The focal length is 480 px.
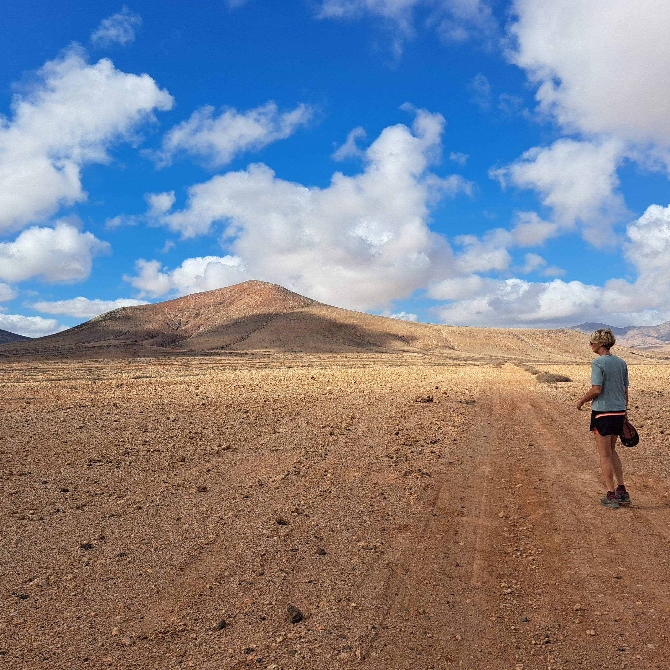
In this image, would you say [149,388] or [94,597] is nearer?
[94,597]

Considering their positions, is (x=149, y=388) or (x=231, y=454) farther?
(x=149, y=388)

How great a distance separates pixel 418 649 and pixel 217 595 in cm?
175

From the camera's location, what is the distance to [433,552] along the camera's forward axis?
4894 millimetres

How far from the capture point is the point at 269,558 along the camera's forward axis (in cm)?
482

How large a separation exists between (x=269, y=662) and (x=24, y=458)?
25.7 feet

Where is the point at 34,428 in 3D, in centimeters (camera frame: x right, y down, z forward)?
(-722, 227, 1170)

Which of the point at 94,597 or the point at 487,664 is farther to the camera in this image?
the point at 94,597

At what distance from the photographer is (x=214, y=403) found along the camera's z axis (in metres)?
16.2

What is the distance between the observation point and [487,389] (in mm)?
20442

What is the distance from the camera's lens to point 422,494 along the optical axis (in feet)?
22.2

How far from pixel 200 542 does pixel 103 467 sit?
4181 millimetres

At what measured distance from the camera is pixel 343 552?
493cm

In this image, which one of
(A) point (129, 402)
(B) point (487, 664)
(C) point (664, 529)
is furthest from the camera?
(A) point (129, 402)

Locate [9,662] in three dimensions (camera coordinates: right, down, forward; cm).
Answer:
(-221, 222, 331)

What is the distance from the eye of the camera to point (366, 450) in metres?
9.44

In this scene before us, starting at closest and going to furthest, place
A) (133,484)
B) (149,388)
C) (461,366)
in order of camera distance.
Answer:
(133,484) → (149,388) → (461,366)

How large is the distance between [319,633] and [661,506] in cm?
497

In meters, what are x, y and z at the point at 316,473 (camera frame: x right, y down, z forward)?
(-0.30, 2.27, 7.91)

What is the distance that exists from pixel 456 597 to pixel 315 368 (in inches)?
1392

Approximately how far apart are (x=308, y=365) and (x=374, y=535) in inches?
1531

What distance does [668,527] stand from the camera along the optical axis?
5.38m

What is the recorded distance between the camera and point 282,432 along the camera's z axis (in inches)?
441
